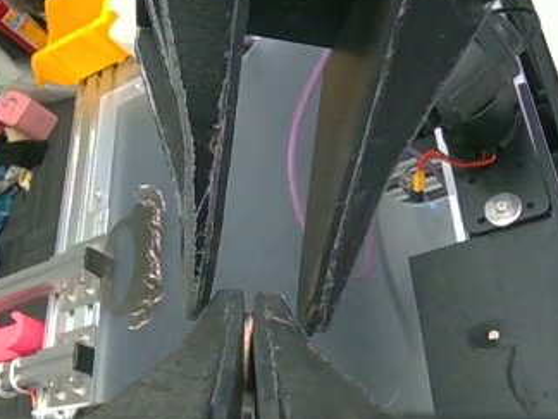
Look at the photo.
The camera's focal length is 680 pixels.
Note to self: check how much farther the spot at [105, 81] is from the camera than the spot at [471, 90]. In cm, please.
47.2
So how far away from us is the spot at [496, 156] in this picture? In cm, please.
58.7
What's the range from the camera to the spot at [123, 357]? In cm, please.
72.0
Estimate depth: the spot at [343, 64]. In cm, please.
15.9
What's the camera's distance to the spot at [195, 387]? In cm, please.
8.9
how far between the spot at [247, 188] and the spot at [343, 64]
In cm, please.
57.8
